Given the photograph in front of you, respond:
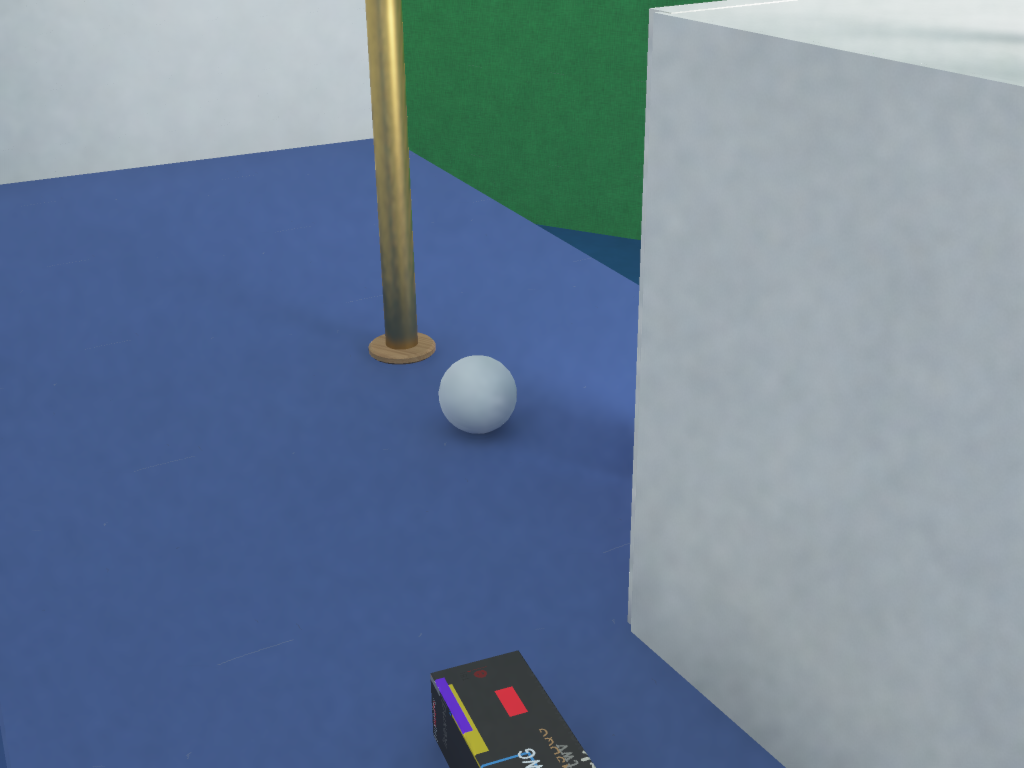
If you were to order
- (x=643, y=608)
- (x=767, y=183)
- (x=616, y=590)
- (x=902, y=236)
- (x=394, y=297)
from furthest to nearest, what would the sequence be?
(x=394, y=297)
(x=616, y=590)
(x=643, y=608)
(x=767, y=183)
(x=902, y=236)

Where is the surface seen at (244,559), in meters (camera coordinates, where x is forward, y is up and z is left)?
(0.740, -0.107, 0.163)

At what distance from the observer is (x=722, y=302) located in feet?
1.756

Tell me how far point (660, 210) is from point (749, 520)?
0.485ft

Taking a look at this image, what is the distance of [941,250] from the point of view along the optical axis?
0.424 metres

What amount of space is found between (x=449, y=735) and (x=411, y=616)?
0.420 ft

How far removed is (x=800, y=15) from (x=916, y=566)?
0.235 metres

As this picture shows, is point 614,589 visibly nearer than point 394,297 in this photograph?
Yes

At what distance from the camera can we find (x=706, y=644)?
0.608 meters

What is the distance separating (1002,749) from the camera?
1.484 feet

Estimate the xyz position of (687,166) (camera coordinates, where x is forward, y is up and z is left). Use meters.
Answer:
(0.535, 0.096, -0.077)

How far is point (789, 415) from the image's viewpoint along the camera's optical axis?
514 millimetres

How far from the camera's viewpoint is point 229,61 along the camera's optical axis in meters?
1.575

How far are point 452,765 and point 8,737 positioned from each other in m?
0.222

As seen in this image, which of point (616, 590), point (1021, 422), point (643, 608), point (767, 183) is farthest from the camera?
point (616, 590)

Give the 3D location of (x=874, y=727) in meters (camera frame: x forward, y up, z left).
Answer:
(0.512, -0.145, -0.153)

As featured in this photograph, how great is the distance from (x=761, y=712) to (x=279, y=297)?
27.46 inches

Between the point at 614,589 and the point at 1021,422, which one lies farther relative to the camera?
the point at 614,589

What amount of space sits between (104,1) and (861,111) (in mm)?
1268

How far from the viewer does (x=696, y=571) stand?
60.1 centimetres

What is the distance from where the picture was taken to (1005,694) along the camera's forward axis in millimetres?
445

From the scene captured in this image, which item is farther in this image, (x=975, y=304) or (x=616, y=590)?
(x=616, y=590)

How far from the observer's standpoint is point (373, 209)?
139.4cm
